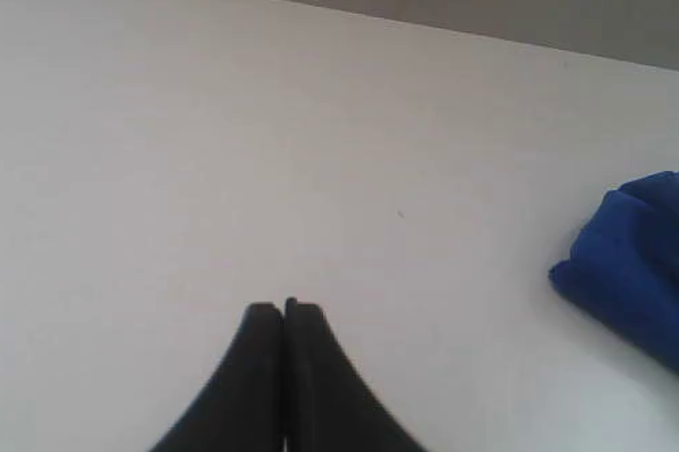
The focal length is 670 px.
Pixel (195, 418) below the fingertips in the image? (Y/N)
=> Y
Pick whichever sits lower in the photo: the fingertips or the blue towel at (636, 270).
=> the fingertips
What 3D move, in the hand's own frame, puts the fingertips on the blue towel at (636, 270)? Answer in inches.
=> 8.4 in right, 4.8 in down, 9.9 in forward
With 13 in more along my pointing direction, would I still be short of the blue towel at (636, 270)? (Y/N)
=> N
